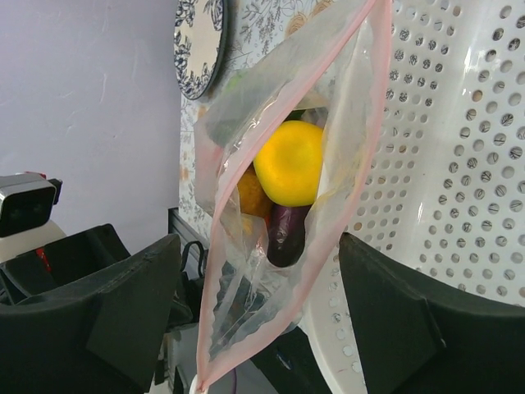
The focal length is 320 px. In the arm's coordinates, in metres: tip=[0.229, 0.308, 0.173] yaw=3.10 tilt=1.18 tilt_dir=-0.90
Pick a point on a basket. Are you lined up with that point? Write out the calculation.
Basket: at (444, 194)
Going straight down, the gripper lands at: (442, 216)
Error right in the picture ≈ 0.000 m
Error up in the picture ≈ 0.016 m
Picture right, in the arm's axes = (cos(yaw), sin(yaw)) = (cos(3.10), sin(3.10)) = (-0.999, 0.042)
Picture up, in the arm's axes = (-sin(yaw), cos(yaw)) = (-0.042, -0.999)
Move = error right × picture right + error up × picture up = 0.000 × (-0.999, 0.042) + 0.016 × (-0.042, -0.999) = (-0.001, -0.016) m
Target = tip + move = (0.229, 0.308) + (-0.001, -0.016) = (0.228, 0.292) m
Length of the move = √((-0.001)² + (-0.016)²) = 0.016 m
Lined up (within 0.02 m)? 0.016 < 0.02, so yes
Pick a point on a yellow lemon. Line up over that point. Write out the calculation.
Yellow lemon: at (289, 162)
Going straight down, the gripper lands at: (442, 216)
Error right in the picture ≈ -0.090 m
Error up in the picture ≈ 0.039 m
Picture right, in the arm's axes = (cos(yaw), sin(yaw)) = (cos(3.10), sin(3.10)) = (-0.999, 0.042)
Picture up, in the arm's axes = (-sin(yaw), cos(yaw)) = (-0.042, -0.999)
Move = error right × picture right + error up × picture up = -0.090 × (-0.999, 0.042) + 0.039 × (-0.042, -0.999) = (0.088, -0.043) m
Target = tip + move = (0.229, 0.308) + (0.088, -0.043) = (0.317, 0.265) m
Length of the move = √(0.088² + (-0.043)²) = 0.098 m
Lined up before the move (within 0.02 m)? 0.098 ≥ 0.02, so no
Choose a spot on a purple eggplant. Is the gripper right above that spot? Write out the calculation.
Purple eggplant: at (287, 234)
Going straight down, the gripper lands at: (442, 216)
Error right in the picture ≈ -0.127 m
Error up in the picture ≈ -0.029 m
Picture right, in the arm's axes = (cos(yaw), sin(yaw)) = (cos(3.10), sin(3.10)) = (-0.999, 0.042)
Picture up, in the arm's axes = (-sin(yaw), cos(yaw)) = (-0.042, -0.999)
Move = error right × picture right + error up × picture up = -0.127 × (-0.999, 0.042) + (-0.029) × (-0.042, -0.999) = (0.128, 0.024) m
Target = tip + move = (0.229, 0.308) + (0.128, 0.024) = (0.357, 0.332) m
Length of the move = √(0.128² + 0.024²) = 0.130 m
Lined up (within 0.02 m)? 0.130 ≥ 0.02, so no
